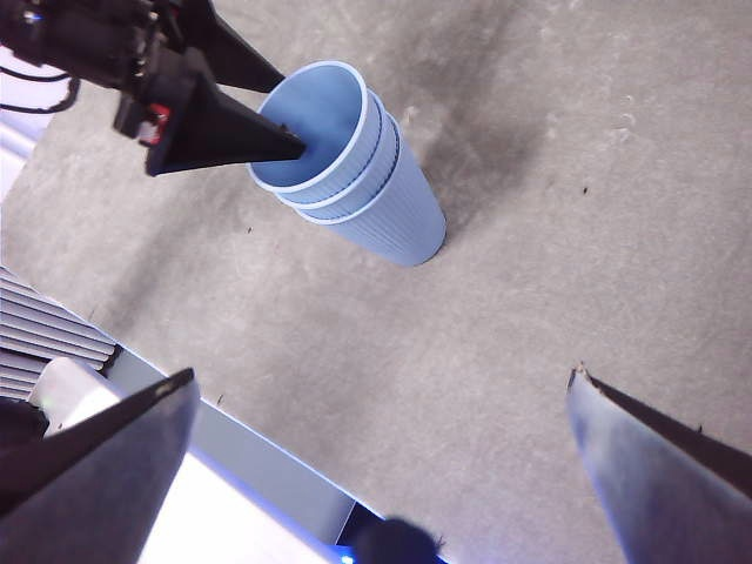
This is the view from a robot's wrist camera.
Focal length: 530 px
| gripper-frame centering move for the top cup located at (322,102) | 4 centimeters to the left; 6 centimeters up |
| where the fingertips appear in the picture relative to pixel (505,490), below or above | above |
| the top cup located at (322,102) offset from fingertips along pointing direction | 22 centimeters |
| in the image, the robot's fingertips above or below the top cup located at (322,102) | below |
